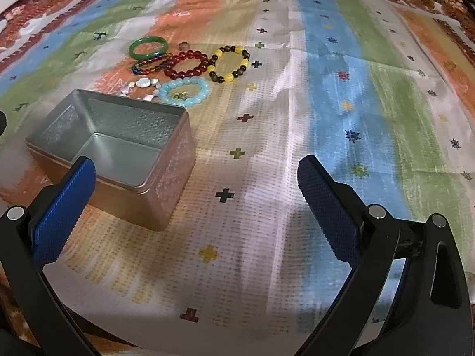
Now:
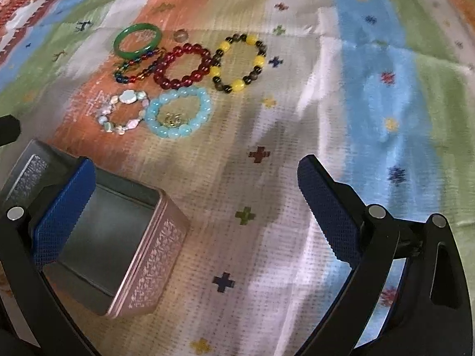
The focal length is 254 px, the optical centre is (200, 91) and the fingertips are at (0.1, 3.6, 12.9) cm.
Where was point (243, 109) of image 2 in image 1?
[233, 92]
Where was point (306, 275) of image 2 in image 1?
[288, 196]
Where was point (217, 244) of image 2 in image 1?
[217, 171]
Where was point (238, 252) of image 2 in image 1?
[234, 174]
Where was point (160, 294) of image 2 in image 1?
[171, 213]
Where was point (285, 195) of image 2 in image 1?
[266, 138]
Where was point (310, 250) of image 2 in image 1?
[289, 177]
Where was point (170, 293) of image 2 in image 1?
[179, 211]
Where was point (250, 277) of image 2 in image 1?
[246, 189]
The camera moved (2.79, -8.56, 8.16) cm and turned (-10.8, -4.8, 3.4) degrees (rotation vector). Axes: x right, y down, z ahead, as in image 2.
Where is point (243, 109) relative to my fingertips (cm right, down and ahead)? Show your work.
Same point in image 1: (233, 92)
Lens distortion: small
Corrected for the turn = (233, 92) rotated by (10.8, 4.8, -3.4) degrees = (254, 41)
Shift in y = 41 - 109 = -68 px
Pixels from centre = 41 - 91 = -50 px
Depth = (focal length * move down - pixels from centre * move ahead) / shift = (254 * (-8.56) - (-50) * 8.16) / (-68) = (-2174.24 - (-408)) / (-68) = -1766.24 / (-68) = 26.0 cm
Right of the camera = (x - centre x) * depth / focal length = (243 - 200) * 26.0 / 254 = 4.4 cm
Down from the camera = (y - centre y) * depth / focal length = (109 - 91) * 26.0 / 254 = 1.8 cm
Offset = (right, down, depth) - fingertips = (4.4, 1.8, 26.0) - (0.1, 3.6, 12.9) = (4.3, -1.8, 13.1) cm
Would the fingertips close on that exact spot? no
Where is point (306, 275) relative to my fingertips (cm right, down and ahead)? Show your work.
Same point in image 1: (288, 196)
Lens distortion: too large to triangulate
Depth: about 13.8 cm
Right of the camera: about 7.8 cm
Down from the camera: about 13.5 cm
Offset = (right, down, depth) - fingertips = (7.8, 13.5, 13.8) - (0.1, 3.6, 12.9) = (7.7, 9.9, 0.9) cm
Would the fingertips close on that exact spot? no
